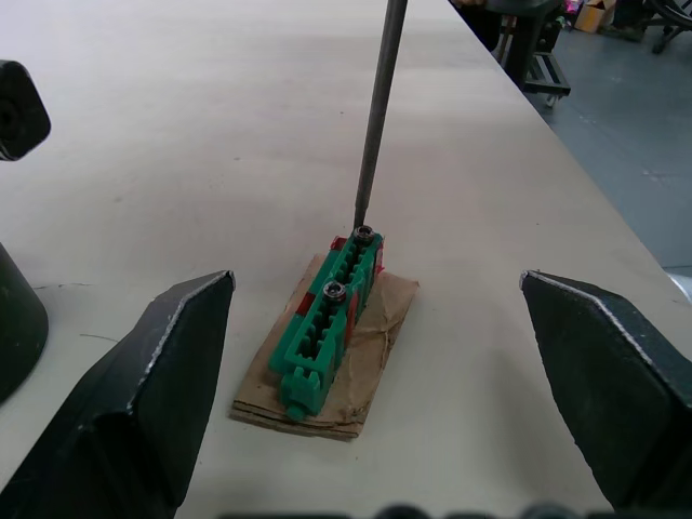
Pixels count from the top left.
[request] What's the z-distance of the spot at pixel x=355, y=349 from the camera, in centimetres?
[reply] That's 10.4 centimetres.
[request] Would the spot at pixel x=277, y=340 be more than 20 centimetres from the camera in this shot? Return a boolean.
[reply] False
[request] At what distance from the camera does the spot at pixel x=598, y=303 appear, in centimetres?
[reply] It's roughly 7.6 centimetres from the lens.
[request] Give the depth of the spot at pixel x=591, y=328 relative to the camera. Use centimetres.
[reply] Maybe 7.5 centimetres.
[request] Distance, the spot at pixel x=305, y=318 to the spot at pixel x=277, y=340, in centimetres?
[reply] The distance is about 1.5 centimetres.
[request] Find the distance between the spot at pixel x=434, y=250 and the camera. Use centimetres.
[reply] Looks like 13.8 centimetres.
